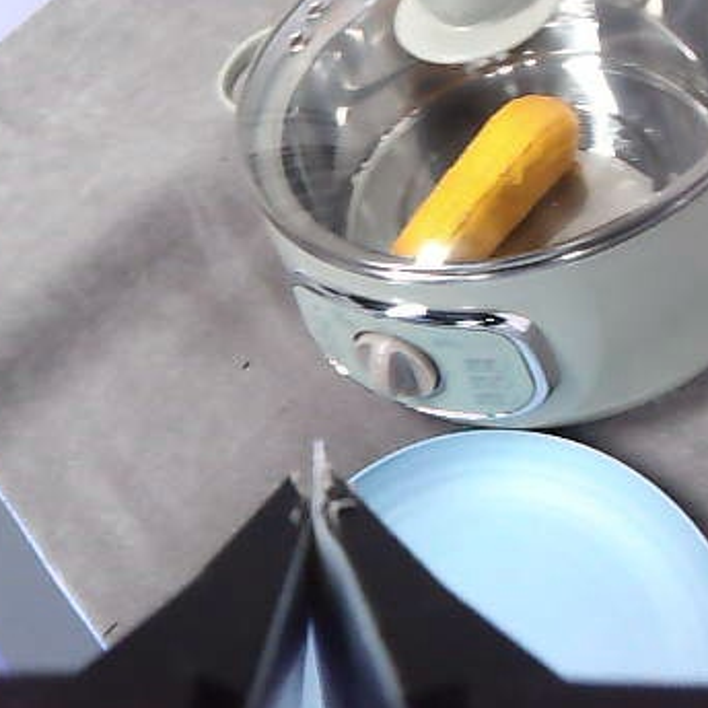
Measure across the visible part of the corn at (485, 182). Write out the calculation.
Actual size ≈ 4.2 cm
Opposite edges: (459, 158), (522, 216)
Size in the image = sqrt((522 - 459)^2 + (216 - 158)^2) = 86 px
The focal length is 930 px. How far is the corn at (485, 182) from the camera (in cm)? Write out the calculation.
Distance = focal length * actual size / size in the image = 930 * 4.2 / 86 = 45.4 cm
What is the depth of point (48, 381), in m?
0.581
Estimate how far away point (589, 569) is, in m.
0.396
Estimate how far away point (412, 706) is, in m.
0.072
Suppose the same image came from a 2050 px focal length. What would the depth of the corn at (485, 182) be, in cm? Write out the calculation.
Distance = focal length * actual size / size in the image = 2050 * 4.2 / 86 = 100.1 cm
